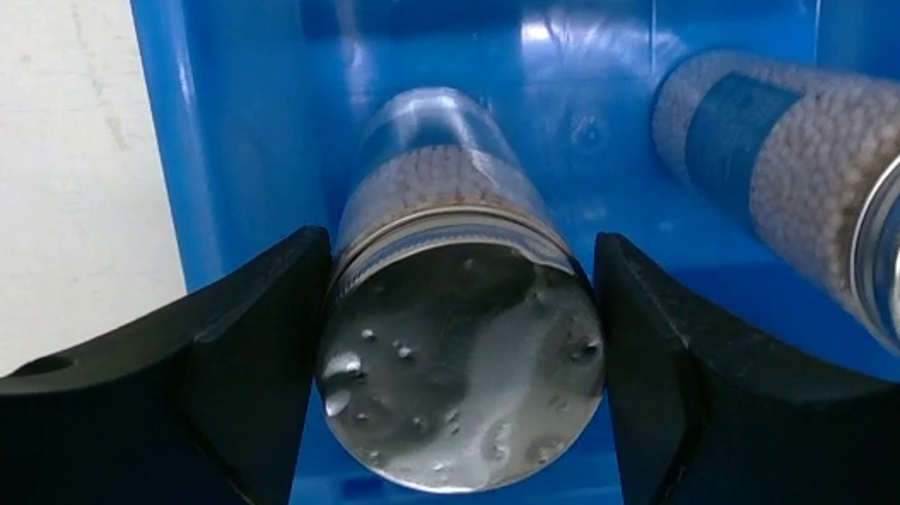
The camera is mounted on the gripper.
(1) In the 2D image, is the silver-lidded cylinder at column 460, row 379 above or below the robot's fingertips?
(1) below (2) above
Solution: 1
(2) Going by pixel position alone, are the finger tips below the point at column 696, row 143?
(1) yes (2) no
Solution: 1
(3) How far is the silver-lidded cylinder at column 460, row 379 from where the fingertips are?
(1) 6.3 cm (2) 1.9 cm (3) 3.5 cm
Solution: 3
